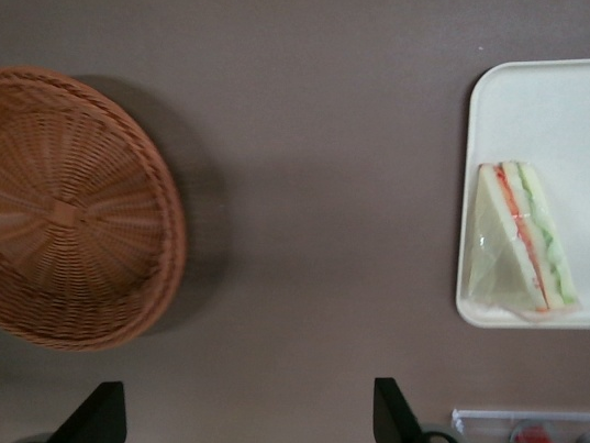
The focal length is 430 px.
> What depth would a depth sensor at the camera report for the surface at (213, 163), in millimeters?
451 mm
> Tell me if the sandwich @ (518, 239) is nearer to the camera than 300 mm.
Nope
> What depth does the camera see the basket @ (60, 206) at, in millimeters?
469 mm
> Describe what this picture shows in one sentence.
A round brown wicker basket sits on the left of a grey-brown surface and a wrapped sandwich rests on a white tray on the right, with a clear container partly visible at the bottom right and black gripper fingers at the bottom edge.
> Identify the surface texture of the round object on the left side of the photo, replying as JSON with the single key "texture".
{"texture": "woven"}
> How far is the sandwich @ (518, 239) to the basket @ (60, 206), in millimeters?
478 mm
